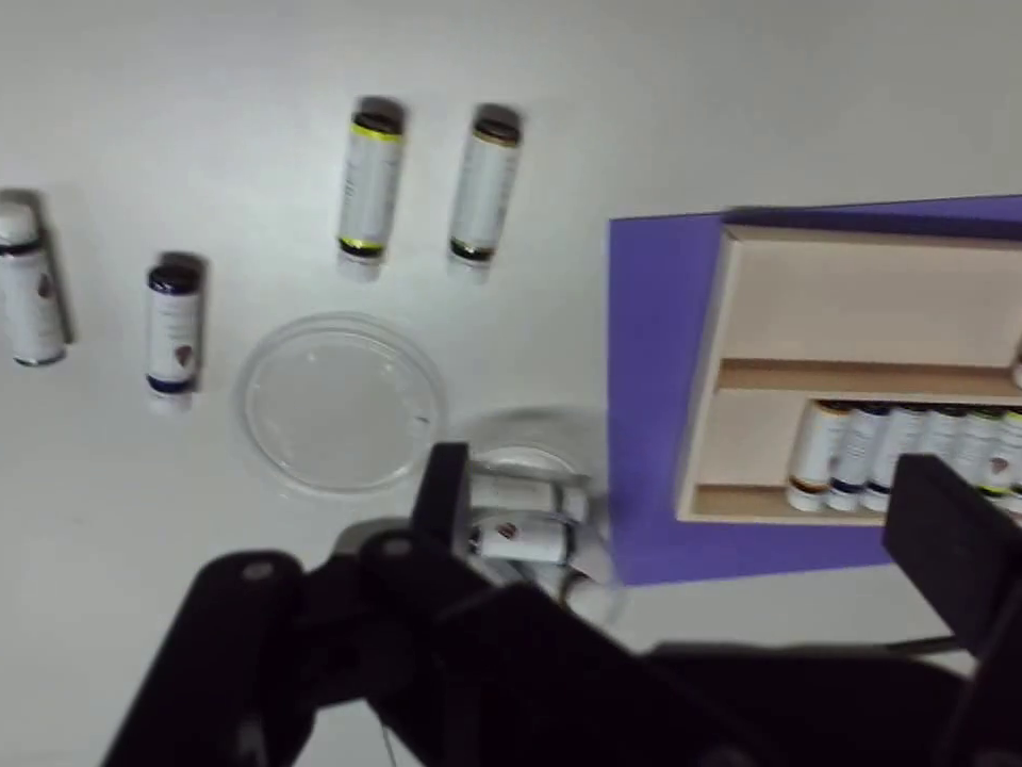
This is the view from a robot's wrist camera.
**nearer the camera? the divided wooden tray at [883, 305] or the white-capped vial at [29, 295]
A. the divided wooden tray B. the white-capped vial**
B

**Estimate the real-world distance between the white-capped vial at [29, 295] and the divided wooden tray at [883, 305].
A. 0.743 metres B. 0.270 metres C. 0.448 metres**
C

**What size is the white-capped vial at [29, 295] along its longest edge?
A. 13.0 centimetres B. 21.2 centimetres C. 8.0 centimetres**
C

